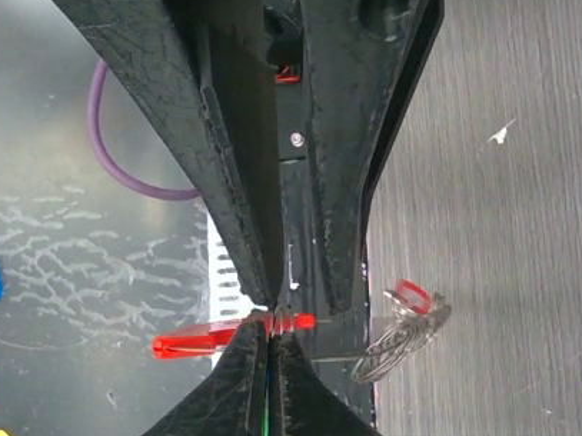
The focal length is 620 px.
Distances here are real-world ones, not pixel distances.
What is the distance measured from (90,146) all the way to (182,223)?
0.390 feet

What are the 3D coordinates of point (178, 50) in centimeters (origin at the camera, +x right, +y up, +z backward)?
(-1.9, 2.7, -10.4)

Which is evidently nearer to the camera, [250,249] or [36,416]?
[250,249]

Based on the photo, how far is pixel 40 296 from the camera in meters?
0.55

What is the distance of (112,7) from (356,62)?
0.128ft

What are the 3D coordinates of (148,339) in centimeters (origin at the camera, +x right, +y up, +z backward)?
(-11.9, -10.1, -50.5)

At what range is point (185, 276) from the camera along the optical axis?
50.2cm

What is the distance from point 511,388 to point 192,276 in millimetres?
255

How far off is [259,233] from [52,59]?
1.687ft

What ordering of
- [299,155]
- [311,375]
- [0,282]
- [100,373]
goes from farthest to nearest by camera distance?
1. [0,282]
2. [100,373]
3. [299,155]
4. [311,375]

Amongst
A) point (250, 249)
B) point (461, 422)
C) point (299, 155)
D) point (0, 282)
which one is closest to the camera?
point (250, 249)

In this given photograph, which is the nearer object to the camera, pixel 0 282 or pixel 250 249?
pixel 250 249

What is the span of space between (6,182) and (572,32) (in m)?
0.49

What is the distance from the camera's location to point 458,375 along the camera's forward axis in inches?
16.78

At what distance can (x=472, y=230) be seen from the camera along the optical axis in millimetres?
438

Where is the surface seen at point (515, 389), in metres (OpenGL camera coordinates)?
(0.152, -0.117, -0.413)

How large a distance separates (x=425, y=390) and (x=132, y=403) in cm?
23.9

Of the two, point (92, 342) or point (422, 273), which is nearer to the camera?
point (422, 273)

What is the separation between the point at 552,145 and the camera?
1.407 ft

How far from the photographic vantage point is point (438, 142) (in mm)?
455

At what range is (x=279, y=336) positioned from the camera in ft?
0.44

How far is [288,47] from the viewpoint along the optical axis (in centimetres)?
44.9

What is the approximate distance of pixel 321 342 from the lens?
0.46 metres
